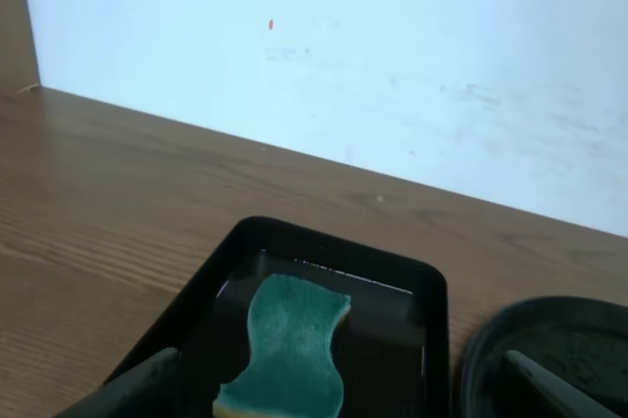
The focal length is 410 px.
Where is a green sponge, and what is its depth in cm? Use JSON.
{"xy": [278, 404], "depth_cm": 23.3}
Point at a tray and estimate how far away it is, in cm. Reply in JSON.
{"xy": [390, 340], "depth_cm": 32.7}
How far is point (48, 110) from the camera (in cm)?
56.4
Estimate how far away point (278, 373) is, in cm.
25.2
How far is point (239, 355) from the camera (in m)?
0.284
